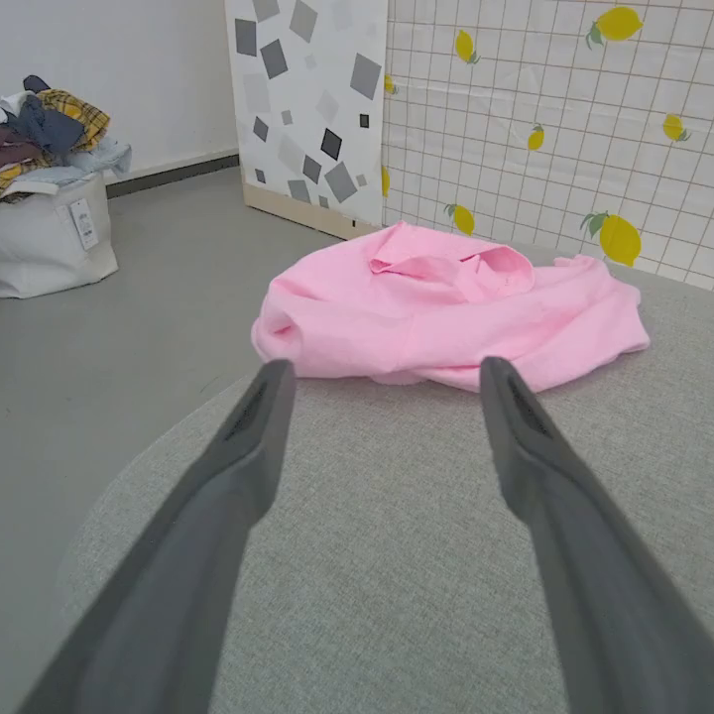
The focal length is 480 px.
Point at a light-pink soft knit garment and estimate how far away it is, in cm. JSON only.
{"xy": [420, 320], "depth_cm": 29.6}
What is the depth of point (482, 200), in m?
1.062
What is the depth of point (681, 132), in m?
0.787
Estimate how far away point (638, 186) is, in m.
0.863
